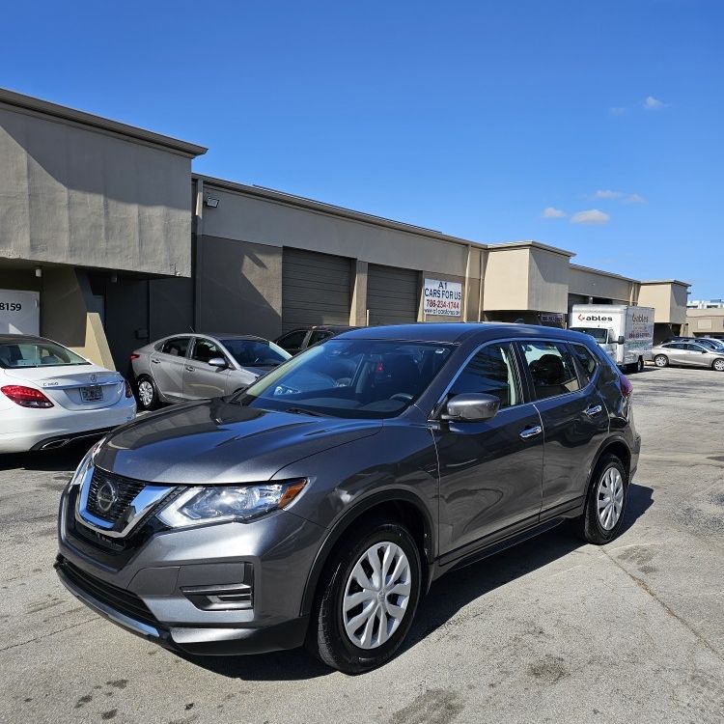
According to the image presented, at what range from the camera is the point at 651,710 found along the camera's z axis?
2.87 meters

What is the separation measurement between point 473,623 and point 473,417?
3.92ft

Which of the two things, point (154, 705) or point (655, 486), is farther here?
point (655, 486)

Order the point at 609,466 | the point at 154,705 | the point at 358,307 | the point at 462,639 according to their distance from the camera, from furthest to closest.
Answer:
the point at 358,307 > the point at 609,466 > the point at 462,639 > the point at 154,705

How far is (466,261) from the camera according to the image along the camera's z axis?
25.7 m

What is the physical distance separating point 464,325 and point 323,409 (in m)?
1.28

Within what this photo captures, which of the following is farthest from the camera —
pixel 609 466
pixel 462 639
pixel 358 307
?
pixel 358 307

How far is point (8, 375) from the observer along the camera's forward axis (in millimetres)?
6762

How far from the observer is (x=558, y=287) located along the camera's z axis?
94.3 feet

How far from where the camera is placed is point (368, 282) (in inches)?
848

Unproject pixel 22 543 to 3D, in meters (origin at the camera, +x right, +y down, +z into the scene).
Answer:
(-2.50, 1.34, 4.79)

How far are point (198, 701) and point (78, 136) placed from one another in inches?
462

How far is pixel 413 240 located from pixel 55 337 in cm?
1312

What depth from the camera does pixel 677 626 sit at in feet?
12.2

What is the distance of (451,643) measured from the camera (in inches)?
135

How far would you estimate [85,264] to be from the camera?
12.3m

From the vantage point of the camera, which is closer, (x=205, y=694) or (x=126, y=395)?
(x=205, y=694)

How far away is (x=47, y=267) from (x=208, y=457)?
11.8 metres

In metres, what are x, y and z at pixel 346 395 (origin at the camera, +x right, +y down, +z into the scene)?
(-0.10, 0.20, 3.93)

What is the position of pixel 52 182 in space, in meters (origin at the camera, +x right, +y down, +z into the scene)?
(-5.60, -3.24, 11.77)

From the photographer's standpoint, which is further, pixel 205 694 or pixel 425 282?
pixel 425 282

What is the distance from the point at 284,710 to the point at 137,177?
1207cm

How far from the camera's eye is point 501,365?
422 centimetres
